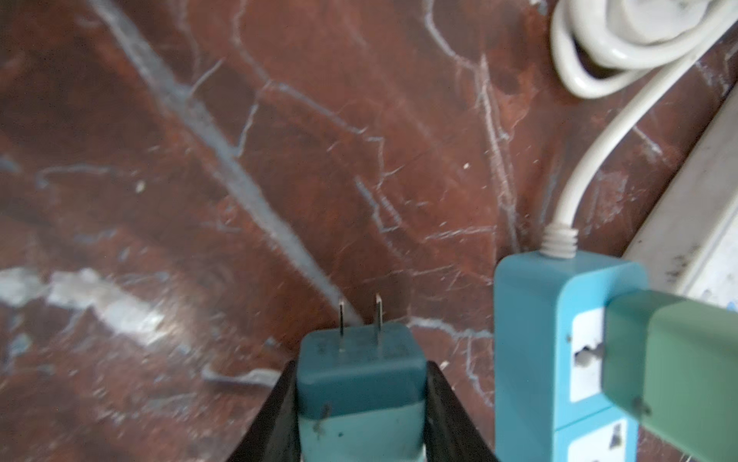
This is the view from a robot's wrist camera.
In this image, the depth of the point at (x=344, y=240) is roughly 10.0 centimeters.
The depth at the plug at (x=355, y=360) is 8.1 centimeters.
Looking through the camera, the point at (x=206, y=96) is about 8.3 centimeters away.
The depth of the point at (x=605, y=371) is 10.1 centimeters.
